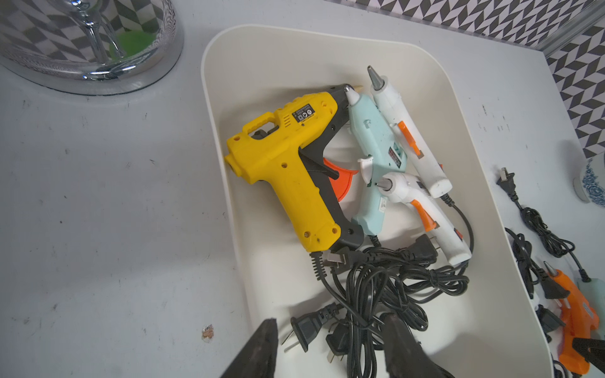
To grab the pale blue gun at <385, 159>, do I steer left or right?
right
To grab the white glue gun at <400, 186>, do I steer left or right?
right
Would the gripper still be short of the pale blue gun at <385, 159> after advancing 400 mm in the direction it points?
nope
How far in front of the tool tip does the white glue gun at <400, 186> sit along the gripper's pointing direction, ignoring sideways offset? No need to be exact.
13 cm
